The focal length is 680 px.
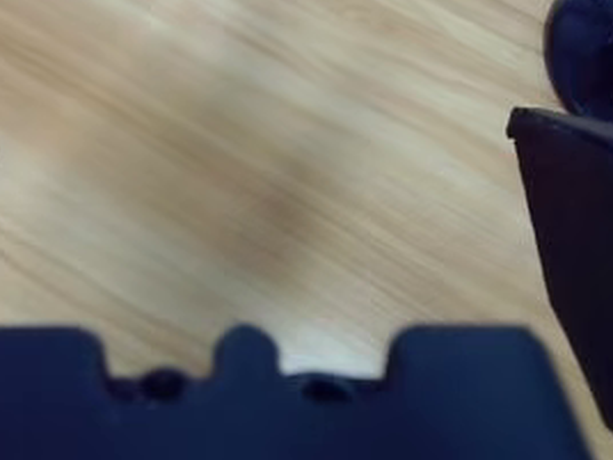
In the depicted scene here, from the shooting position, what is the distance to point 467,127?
0.338 m

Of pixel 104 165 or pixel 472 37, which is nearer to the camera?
pixel 104 165

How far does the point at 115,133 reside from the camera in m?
0.316

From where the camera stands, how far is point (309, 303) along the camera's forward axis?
31.6 cm

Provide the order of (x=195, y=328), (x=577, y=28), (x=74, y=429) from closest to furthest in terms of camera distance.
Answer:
(x=74, y=429) < (x=195, y=328) < (x=577, y=28)

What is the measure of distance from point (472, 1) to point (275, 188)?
14.2cm

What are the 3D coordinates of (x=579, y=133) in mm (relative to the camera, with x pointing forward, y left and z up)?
(104, -40, 14)

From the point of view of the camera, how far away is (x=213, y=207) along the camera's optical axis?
1.040 feet

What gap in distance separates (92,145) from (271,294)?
0.110 metres

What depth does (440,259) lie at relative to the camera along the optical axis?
1.071ft

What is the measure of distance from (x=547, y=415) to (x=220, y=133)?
0.282 metres

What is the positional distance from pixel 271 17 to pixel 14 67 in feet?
0.424

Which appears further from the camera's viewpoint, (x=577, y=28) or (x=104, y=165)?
(x=577, y=28)

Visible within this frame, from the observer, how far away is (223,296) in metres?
0.312

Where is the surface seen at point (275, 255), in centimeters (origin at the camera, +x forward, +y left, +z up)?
(31.7, 1.4, -1.2)

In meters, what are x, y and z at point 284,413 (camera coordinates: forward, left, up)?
(0.053, 0.002, -0.014)

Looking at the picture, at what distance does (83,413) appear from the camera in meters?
0.052

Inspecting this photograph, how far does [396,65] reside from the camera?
33.8 centimetres

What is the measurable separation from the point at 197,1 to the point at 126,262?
0.443 ft

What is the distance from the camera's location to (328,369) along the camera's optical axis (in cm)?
31.3

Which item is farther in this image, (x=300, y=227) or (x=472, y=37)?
(x=472, y=37)

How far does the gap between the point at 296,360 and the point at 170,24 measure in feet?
0.568

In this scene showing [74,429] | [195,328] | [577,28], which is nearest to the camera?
[74,429]
